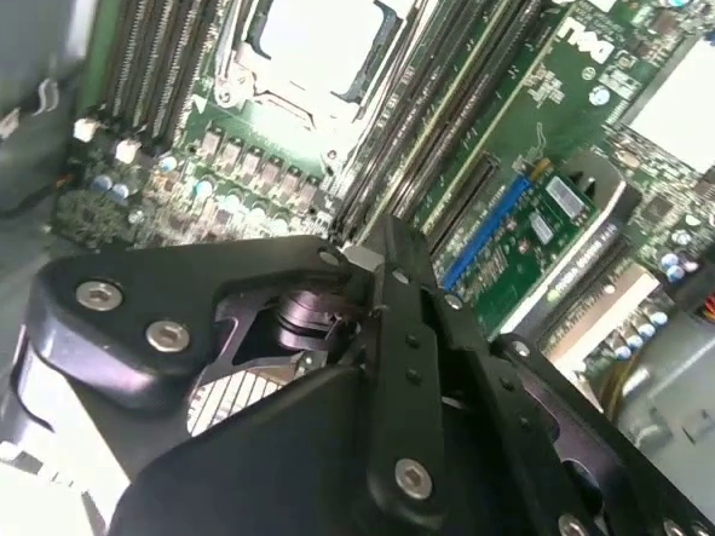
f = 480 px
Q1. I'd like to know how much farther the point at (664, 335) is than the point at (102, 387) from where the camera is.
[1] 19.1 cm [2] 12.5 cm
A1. [1]

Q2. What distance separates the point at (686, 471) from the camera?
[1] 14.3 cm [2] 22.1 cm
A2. [2]

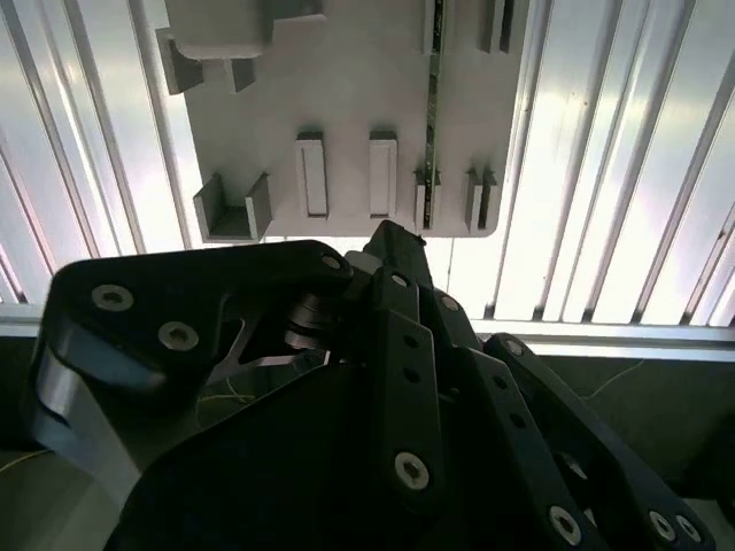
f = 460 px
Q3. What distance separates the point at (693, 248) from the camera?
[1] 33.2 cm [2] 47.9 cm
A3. [1]

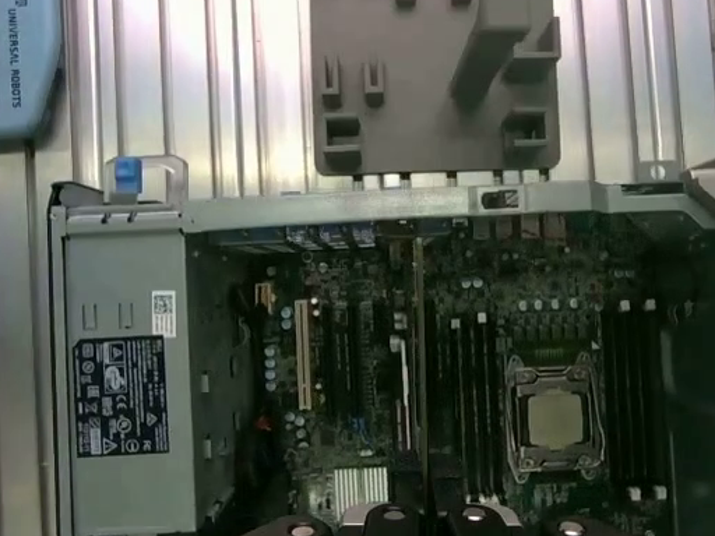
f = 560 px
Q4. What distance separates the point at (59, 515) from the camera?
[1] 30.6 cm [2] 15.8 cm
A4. [1]

